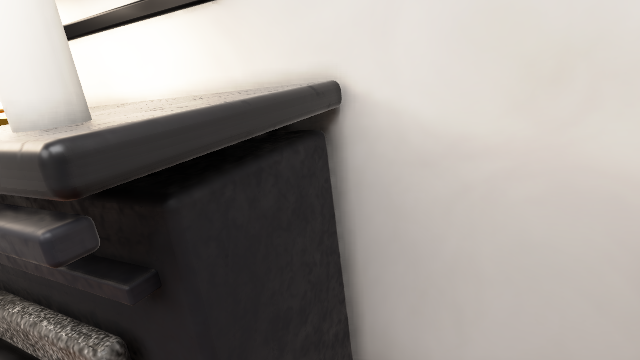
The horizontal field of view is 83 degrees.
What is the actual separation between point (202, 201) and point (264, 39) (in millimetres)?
485

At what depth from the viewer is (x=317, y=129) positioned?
84.2cm

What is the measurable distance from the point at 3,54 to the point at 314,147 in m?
0.498

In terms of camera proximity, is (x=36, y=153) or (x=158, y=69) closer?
(x=36, y=153)

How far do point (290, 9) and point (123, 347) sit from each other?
0.710 m

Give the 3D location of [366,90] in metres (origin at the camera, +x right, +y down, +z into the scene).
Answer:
(0.097, -0.186, 0.757)

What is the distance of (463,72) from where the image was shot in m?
0.660

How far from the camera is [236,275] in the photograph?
1.849 ft

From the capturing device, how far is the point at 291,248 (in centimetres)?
69.8

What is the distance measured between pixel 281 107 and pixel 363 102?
0.781 ft

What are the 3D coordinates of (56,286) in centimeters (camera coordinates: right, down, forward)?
(-50.7, 20.5, 69.9)

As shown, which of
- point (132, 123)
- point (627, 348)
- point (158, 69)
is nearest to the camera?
point (132, 123)

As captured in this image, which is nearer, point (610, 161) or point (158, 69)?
point (610, 161)

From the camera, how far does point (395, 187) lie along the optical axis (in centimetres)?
79.6

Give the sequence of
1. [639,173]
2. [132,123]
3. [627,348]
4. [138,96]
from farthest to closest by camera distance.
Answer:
[138,96] → [627,348] → [639,173] → [132,123]

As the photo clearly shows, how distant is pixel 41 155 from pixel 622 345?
947mm

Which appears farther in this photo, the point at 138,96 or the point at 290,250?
the point at 138,96

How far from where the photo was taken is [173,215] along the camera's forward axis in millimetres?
464

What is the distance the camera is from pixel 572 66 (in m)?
0.583

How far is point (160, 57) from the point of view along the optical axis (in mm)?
1003

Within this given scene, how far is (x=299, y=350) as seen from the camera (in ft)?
2.418

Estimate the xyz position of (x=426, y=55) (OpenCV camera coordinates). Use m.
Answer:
(0.199, -0.233, 0.680)

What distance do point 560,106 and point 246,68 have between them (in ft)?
2.159
